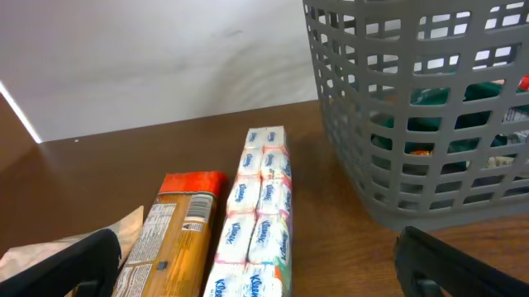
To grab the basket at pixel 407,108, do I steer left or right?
right

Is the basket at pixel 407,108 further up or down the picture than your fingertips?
up

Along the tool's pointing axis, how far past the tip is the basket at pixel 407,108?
11 cm

